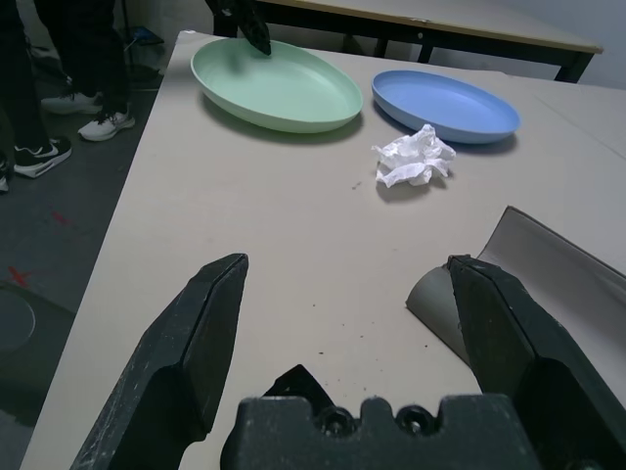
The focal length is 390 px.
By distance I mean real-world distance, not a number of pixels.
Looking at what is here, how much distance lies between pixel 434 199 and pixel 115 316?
0.264 meters

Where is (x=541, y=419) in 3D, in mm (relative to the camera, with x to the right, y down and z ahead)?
(47, 38, 77)

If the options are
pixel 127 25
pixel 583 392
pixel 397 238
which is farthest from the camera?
pixel 127 25

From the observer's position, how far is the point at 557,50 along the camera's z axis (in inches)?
47.29

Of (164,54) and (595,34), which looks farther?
(164,54)

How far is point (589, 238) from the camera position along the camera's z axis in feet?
1.109

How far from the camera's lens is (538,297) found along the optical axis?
261 mm

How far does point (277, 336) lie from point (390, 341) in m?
0.063

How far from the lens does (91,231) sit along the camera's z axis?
47.26 inches

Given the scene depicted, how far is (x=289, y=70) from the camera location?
51.0 centimetres

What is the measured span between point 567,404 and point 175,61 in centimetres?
51.9

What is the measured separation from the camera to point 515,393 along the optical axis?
81 millimetres

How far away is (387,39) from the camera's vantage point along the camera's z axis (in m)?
1.076

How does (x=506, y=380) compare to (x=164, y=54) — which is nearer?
(x=506, y=380)

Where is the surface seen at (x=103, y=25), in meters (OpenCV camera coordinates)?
(-0.774, -0.774, 1.446)

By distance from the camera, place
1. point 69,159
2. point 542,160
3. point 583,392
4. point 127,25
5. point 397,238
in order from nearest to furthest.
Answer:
1. point 583,392
2. point 397,238
3. point 542,160
4. point 69,159
5. point 127,25

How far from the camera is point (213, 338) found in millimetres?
92

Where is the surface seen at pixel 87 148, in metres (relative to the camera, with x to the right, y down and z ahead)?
(-0.884, -0.333, 1.534)

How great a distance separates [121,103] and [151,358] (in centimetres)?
184.9

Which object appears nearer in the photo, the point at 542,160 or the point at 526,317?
the point at 526,317

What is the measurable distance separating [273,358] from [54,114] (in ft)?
6.329

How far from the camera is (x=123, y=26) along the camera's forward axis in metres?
1.982

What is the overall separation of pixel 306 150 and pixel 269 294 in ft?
0.594
